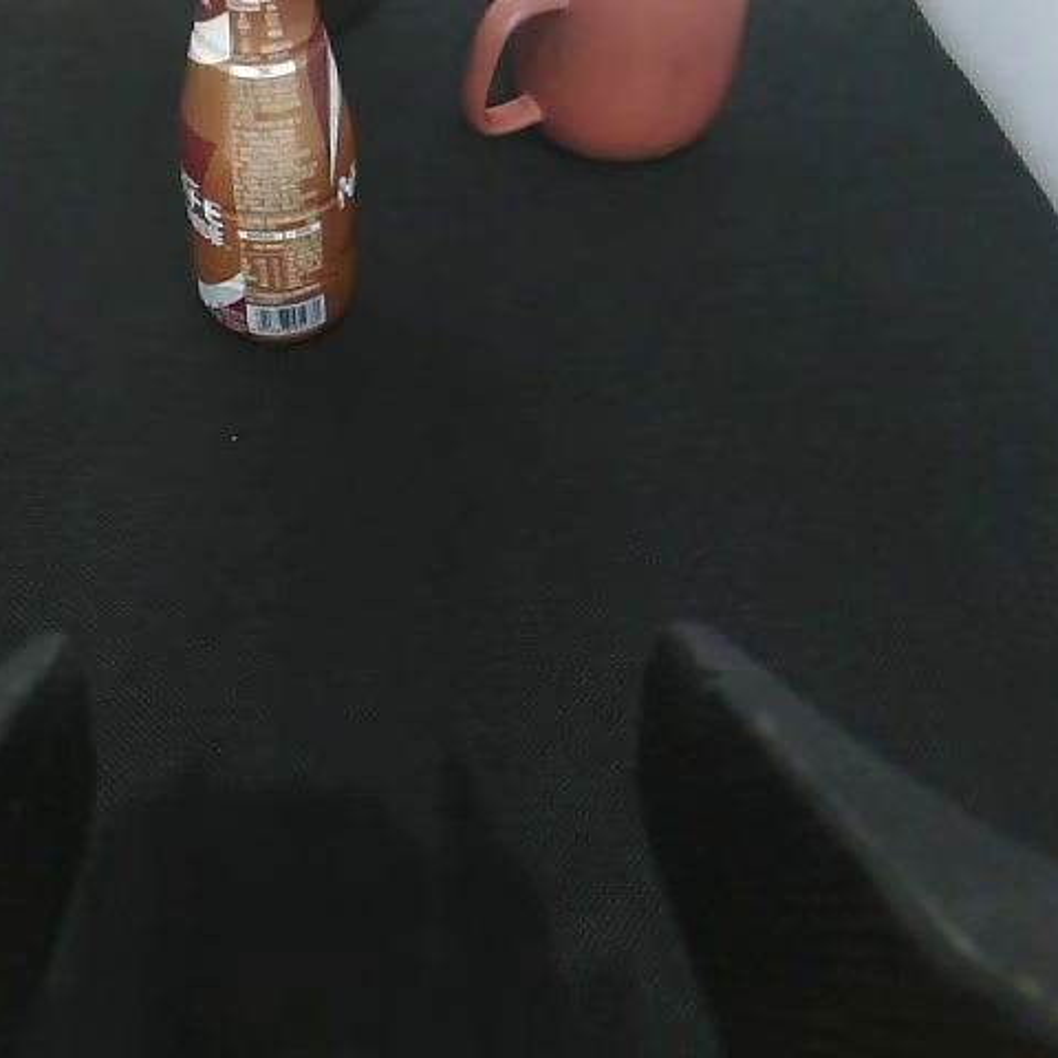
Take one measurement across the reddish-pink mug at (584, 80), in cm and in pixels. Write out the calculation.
Real span ≈ 10.2 cm
Edges: (466, 80), (730, 80)
Apparent span = 730 − 466 = 264 px
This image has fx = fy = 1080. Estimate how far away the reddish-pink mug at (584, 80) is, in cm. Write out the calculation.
Depth = focal length × real span ÷ apparent span = 1080 × 10.2 ÷ 264 = 41.7 cm
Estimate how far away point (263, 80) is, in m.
0.303
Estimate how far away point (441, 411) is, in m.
0.352
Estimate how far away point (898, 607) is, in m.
0.312
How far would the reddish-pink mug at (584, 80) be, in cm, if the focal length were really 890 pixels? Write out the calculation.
Depth = focal length × real span ÷ apparent span = 890 × 10.2 ÷ 264 = 34.4 cm
